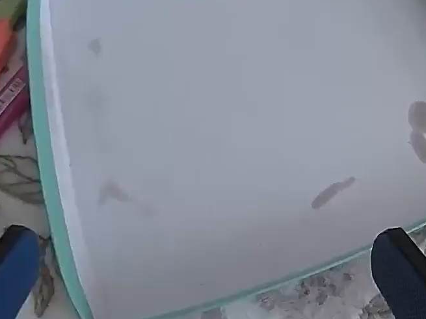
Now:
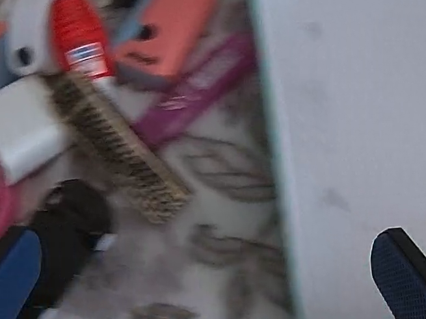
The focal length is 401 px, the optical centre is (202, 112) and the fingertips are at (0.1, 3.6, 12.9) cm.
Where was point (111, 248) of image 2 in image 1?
out of view
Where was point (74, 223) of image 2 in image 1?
out of view
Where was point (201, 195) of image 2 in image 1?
[4, 203]
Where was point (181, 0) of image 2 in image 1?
out of view
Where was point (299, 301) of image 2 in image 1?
[71, 285]
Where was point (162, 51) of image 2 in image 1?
out of view
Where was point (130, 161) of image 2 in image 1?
out of view
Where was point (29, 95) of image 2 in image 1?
out of view
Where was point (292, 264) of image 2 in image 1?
[61, 253]
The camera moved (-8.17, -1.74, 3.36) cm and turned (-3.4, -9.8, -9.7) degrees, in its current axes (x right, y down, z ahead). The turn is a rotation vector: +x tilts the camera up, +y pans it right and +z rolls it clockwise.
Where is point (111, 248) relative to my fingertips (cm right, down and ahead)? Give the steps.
In image 1: out of view, so can't triangulate
Estimated depth: about 18.3 cm
Right of the camera: about -4.4 cm
Down from the camera: about 6.6 cm
Offset = (right, down, depth) - fingertips = (-4.4, 6.6, 18.3) - (0.1, 3.6, 12.9) = (-4.5, 3.0, 5.4) cm
Would the fingertips close on that exact spot? no
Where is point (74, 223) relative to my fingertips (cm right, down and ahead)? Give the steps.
In image 1: out of view, so can't triangulate
Estimated depth: about 16.6 cm
Right of the camera: about -5.7 cm
Down from the camera: about 4.9 cm
Offset = (right, down, depth) - fingertips = (-5.7, 4.9, 16.6) - (0.1, 3.6, 12.9) = (-5.8, 1.3, 3.7) cm
Would the fingertips close on that exact spot? no
